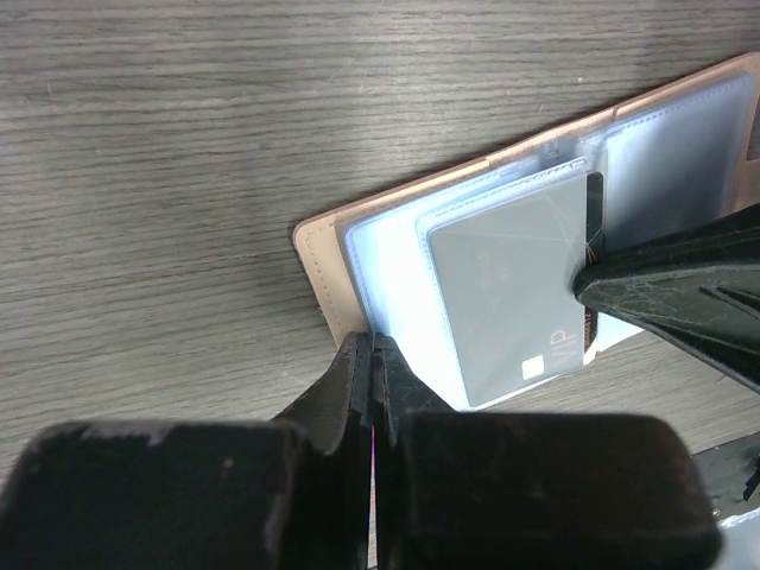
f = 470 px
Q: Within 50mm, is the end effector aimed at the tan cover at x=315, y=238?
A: Yep
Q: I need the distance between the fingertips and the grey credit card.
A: It's 52mm.
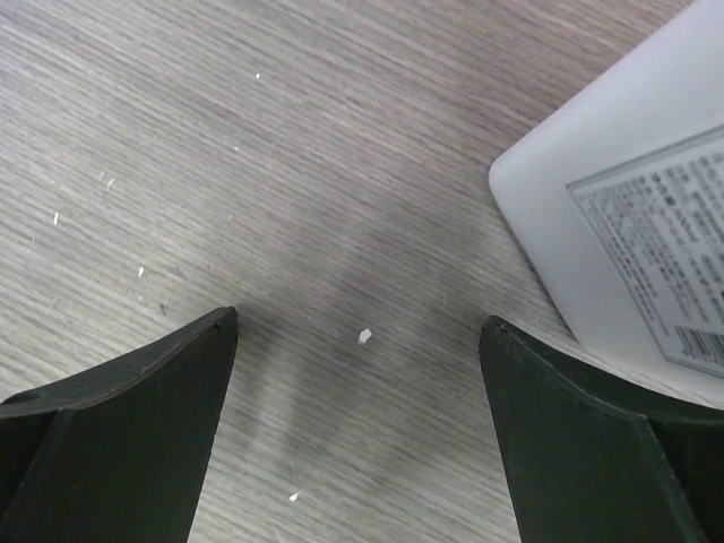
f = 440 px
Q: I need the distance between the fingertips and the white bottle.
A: It's 86mm.
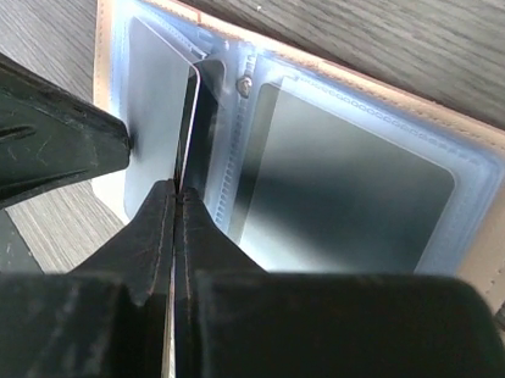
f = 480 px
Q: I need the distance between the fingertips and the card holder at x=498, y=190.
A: It's 86mm.
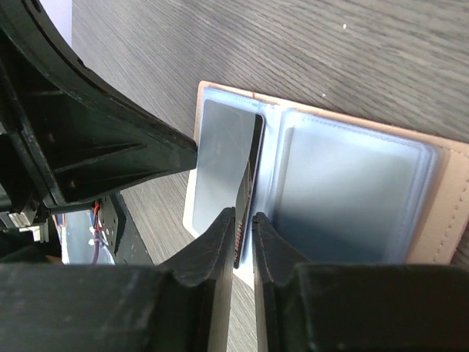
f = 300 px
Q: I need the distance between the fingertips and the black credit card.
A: It's 13mm.
